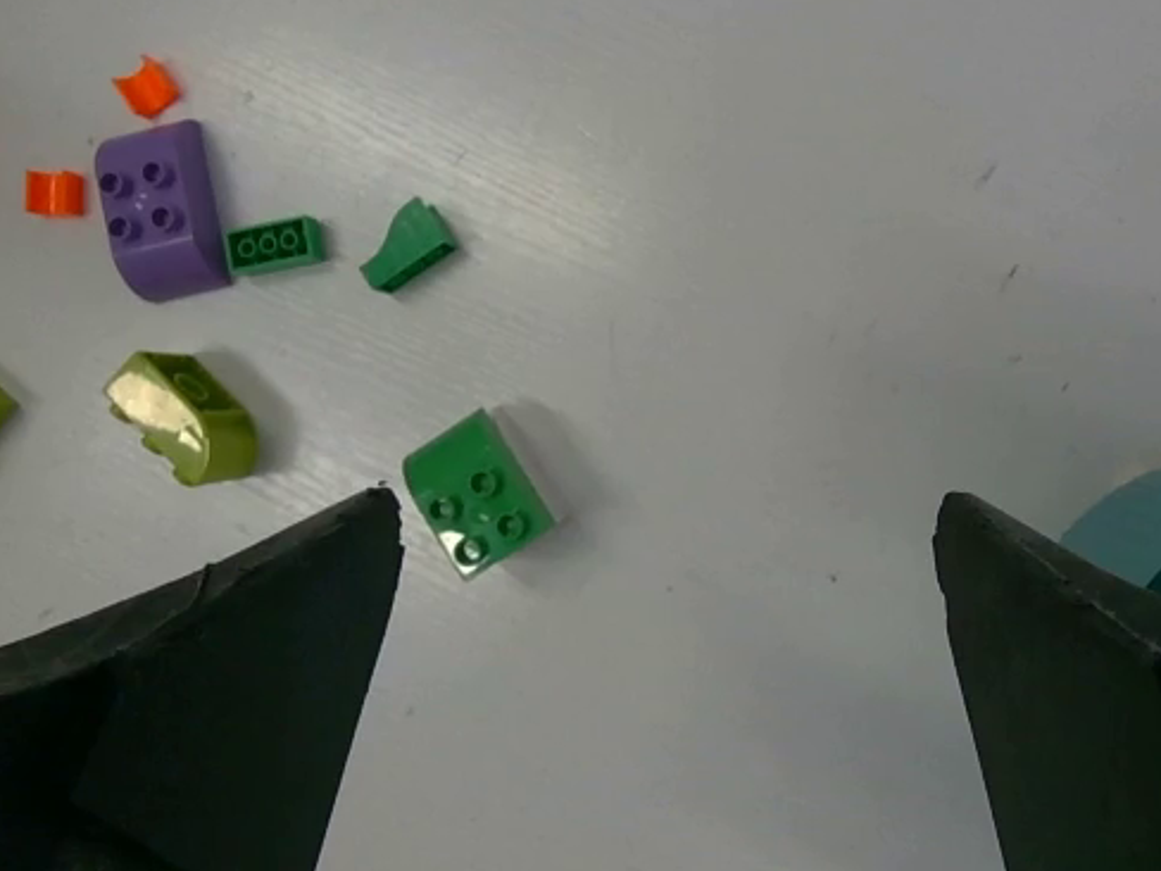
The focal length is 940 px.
With respect to the green brick at 274,246, is the green lego at 474,493 on the right or the left as seen in the photo? right
Would the green lego at 474,493 be too wide for fingers opened to 5.4 centimeters? Reply YES or NO. NO
If the robot picked up the green brick at 274,246 and carried it over to the green lego at 474,493, would it move up or down in the image? down
